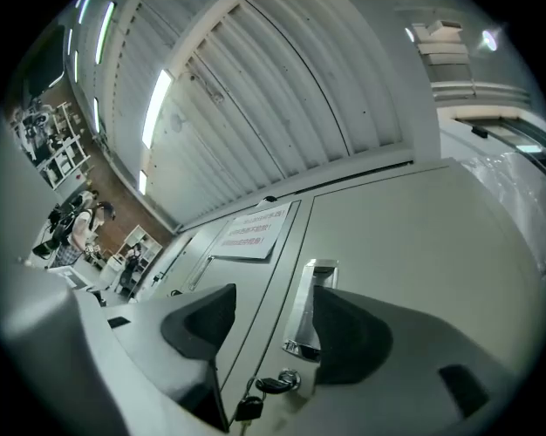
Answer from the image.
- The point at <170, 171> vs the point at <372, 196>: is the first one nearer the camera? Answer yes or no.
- No
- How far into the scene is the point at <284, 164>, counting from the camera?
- ~139.0 centimetres
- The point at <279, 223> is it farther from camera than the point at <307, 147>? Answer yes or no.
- No
